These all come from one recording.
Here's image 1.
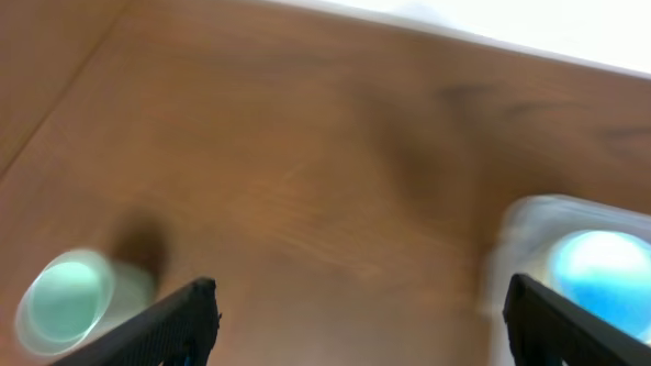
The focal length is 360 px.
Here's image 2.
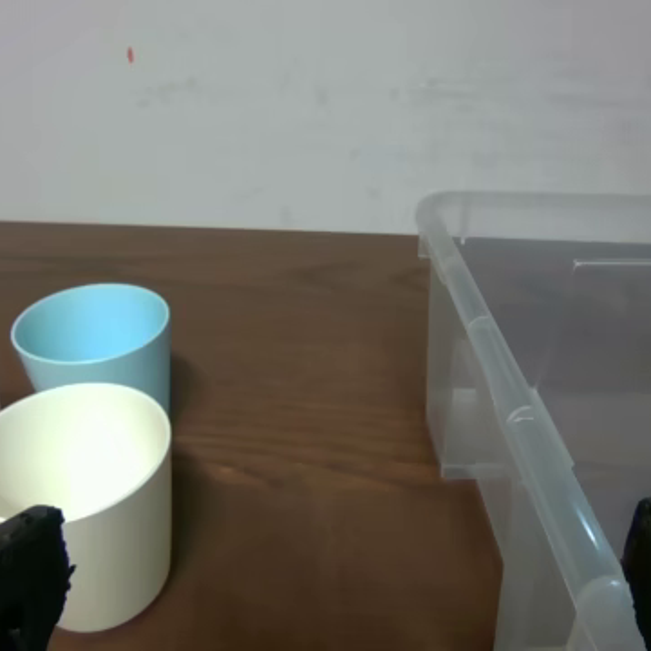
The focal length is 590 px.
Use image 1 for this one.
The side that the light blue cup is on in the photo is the right.
